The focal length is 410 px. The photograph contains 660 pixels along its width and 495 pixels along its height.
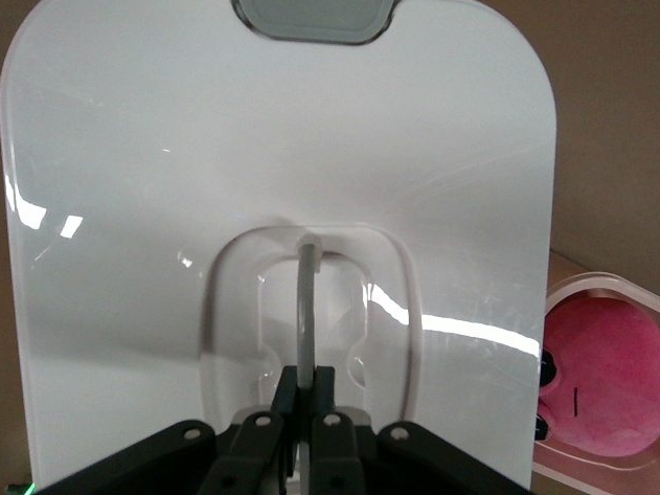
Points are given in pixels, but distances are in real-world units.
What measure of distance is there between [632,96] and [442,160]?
415 millimetres

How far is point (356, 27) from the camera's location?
15.9cm

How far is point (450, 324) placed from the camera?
18.5 centimetres

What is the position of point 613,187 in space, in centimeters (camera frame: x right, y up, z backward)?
(34.0, 7.2, -48.1)

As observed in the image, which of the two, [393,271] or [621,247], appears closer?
[393,271]

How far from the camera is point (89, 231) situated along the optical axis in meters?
0.160

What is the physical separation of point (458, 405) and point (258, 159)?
146 mm

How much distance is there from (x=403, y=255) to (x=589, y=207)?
0.424 meters

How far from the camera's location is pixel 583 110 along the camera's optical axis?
0.449 m

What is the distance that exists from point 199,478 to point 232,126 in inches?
4.85

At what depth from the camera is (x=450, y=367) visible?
188 mm

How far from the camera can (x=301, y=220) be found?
17.4 cm

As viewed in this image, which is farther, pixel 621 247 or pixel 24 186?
pixel 621 247

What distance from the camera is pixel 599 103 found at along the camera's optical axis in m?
0.447

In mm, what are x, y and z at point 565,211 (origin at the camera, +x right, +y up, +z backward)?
(288, 44, -492)

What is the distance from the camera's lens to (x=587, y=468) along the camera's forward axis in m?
0.454

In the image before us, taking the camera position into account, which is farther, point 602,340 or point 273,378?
point 602,340

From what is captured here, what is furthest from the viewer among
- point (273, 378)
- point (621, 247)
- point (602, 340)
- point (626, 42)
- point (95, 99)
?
point (621, 247)

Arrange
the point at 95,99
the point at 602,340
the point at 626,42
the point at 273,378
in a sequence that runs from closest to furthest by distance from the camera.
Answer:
the point at 95,99 → the point at 273,378 → the point at 602,340 → the point at 626,42

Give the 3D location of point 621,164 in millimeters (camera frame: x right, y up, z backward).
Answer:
(343, 97, -470)

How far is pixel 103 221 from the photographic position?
6.32 inches

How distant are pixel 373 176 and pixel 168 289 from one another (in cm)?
9.8

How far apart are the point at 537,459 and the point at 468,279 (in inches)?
15.06
